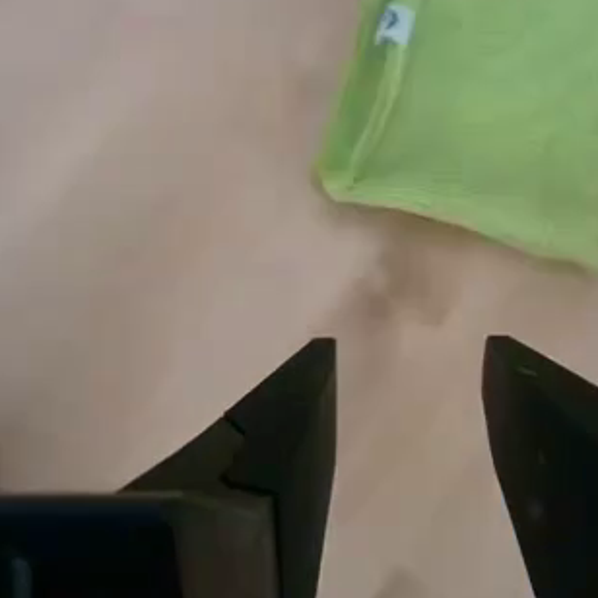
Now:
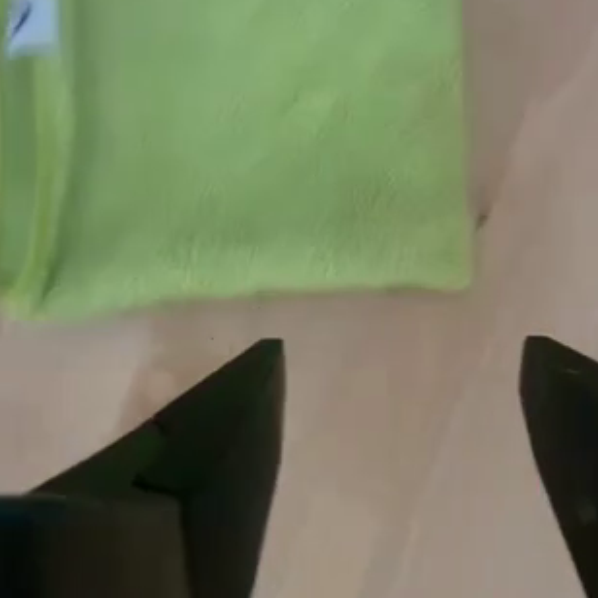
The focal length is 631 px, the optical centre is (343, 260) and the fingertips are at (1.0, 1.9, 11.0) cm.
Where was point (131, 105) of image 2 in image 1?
[429, 94]
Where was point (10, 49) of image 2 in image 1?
[377, 38]
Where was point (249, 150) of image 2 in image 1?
[492, 143]
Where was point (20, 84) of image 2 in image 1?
[367, 61]
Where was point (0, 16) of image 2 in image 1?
[371, 17]
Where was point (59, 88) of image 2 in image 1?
[397, 69]
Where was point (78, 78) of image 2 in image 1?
[406, 68]
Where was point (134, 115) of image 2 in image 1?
[430, 101]
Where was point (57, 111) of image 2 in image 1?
[393, 82]
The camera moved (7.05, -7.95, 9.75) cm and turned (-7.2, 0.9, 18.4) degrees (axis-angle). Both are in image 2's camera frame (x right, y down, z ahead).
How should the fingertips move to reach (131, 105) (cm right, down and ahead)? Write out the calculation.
Same point in image 1: (429, 94)
Lens distortion: small
Corrected for the turn = (429, 94) rotated by (7.2, -0.9, -18.4) degrees = (350, -11)
Parallax in x = 350 - 131 = 219 px
Pixels from centre = 350 - 343 = 7 px
Depth = (focal length * move right - pixels from centre * move ahead) / parallax = (631 * 7.05 - 7 * 9.75) / 219 = (4448.55 - 68.25) / 219 = 4380.3 / 219 = 20.0 cm
Right of the camera = (x - centre x) * depth / focal length = (131 - 343) * 20.0 / 631 = -6.7 cm
Down from the camera = (y - centre y) * depth / focal length = (105 - 260) * 20.0 / 631 = -4.9 cm
From the fingertips = (right, down, depth) - fingertips = (-6.7, -4.9, 20.0) - (1.0, 1.9, 11.0) = (-7.7, -6.8, 9.0) cm
Between the fingers? no
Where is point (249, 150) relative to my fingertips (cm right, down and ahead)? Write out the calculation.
Same point in image 1: (492, 143)
Lens distortion: small
Corrected for the turn = (492, 143) rotated by (7.2, -0.9, -18.4) degrees = (428, 19)
Parallax in x = 428 - 249 = 179 px
Pixels from centre = 428 - 343 = 85 px
Depth = (focal length * move right - pixels from centre * move ahead) / parallax = (631 * 7.05 - 85 * 9.75) / 179 = (4448.55 - 828.75) / 179 = 3619.8 / 179 = 20.2 cm
Right of the camera = (x - centre x) * depth / focal length = (249 - 343) * 20.2 / 631 = -3.0 cm
Down from the camera = (y - centre y) * depth / focal length = (150 - 260) * 20.2 / 631 = -3.5 cm
From the fingertips = (right, down, depth) - fingertips = (-3.0, -3.5, 20.2) - (1.0, 1.9, 11.0) = (-4.0, -5.4, 9.2) cm
Between the fingers? no
